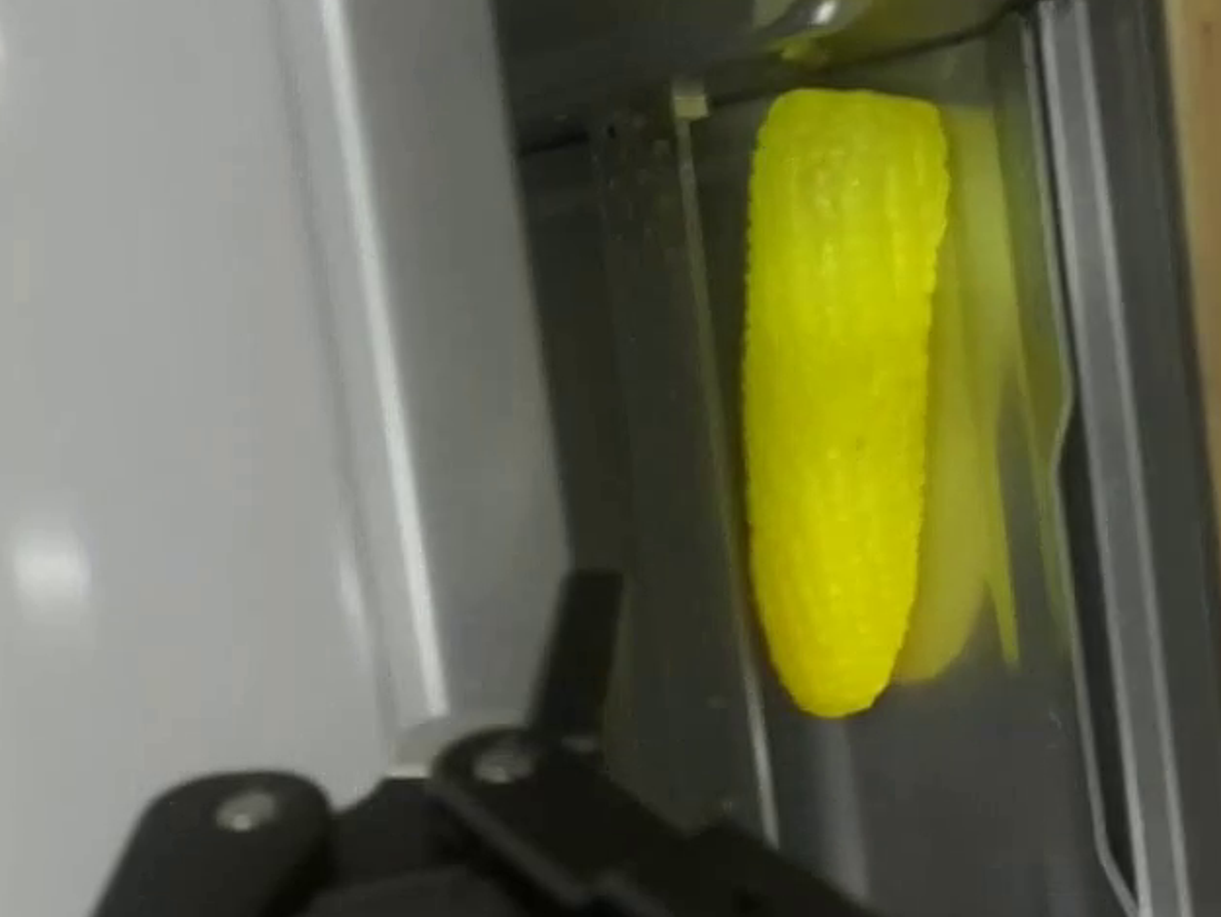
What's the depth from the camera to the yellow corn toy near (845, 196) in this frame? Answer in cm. 33 centimetres
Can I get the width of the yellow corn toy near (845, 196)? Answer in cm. 5 centimetres
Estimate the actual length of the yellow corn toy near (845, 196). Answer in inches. 6 inches
